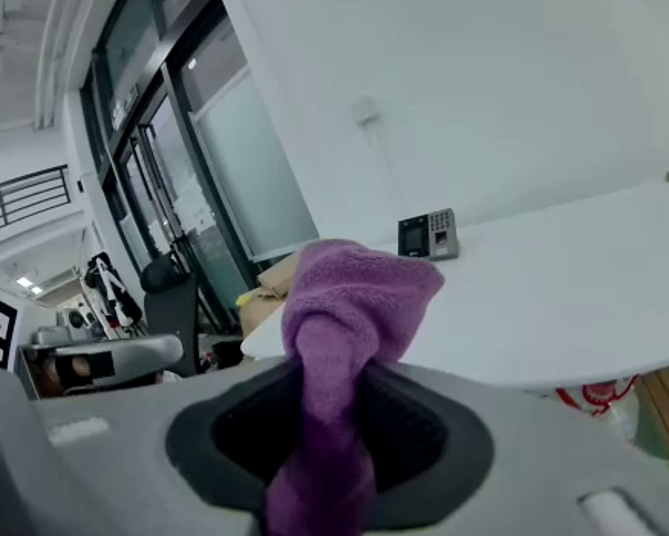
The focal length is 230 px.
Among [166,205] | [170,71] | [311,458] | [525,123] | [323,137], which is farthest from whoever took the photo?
[166,205]

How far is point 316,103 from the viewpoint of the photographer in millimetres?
781

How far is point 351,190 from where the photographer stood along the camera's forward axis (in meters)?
0.891

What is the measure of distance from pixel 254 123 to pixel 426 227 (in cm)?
129.6

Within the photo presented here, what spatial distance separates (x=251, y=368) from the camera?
3.53 inches

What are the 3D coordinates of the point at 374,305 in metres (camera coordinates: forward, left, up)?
(0.100, -0.017, -0.016)

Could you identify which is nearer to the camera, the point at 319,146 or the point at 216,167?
the point at 319,146

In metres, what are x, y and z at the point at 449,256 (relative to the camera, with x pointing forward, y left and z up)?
(0.532, -0.278, 0.025)

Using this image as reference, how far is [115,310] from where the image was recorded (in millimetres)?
2442

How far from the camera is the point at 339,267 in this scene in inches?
4.21

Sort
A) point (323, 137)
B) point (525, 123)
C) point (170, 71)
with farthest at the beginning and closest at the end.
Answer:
point (170, 71) > point (323, 137) > point (525, 123)

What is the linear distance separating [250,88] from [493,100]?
1.353 meters

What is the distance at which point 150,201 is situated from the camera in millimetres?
1930

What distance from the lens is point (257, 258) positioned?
173.7cm

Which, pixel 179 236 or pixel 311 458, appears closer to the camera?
pixel 311 458

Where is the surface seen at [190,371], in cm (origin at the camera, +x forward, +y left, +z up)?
(86.6, 61.2, -45.7)

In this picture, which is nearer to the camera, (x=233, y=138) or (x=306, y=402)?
(x=306, y=402)

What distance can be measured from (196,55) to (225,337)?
8.775 feet

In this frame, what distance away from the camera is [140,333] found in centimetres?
279.3

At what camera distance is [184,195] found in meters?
1.795

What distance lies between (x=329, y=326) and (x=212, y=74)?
80.59 inches

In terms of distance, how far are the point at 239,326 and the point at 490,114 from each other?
2.575 meters

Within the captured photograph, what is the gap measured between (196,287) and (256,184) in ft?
2.810
